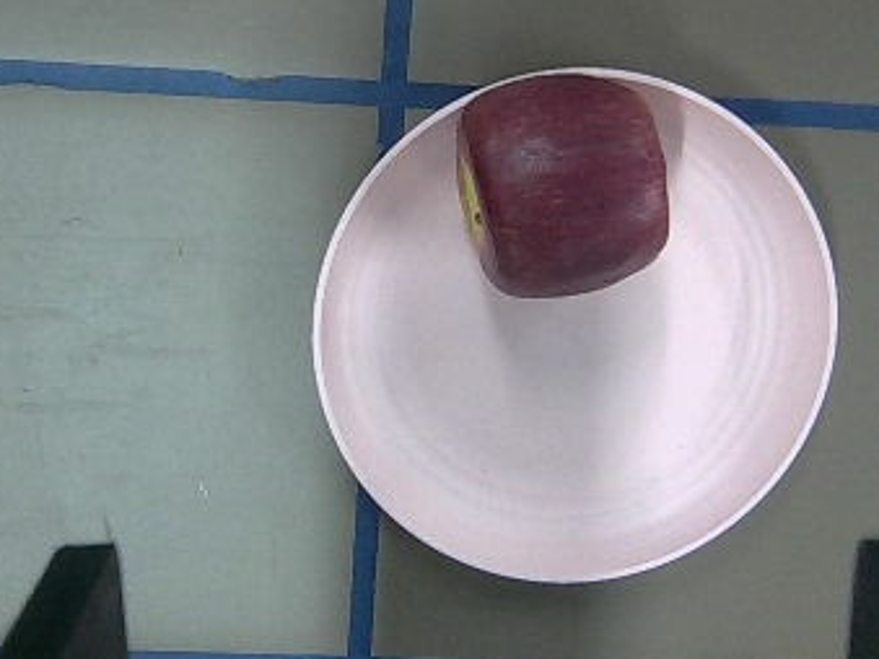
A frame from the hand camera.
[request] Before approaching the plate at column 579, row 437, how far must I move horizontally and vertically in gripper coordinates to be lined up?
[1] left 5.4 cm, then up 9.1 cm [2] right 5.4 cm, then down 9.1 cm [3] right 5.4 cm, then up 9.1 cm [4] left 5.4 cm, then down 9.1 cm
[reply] 2
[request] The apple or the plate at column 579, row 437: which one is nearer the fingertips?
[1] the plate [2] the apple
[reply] 2
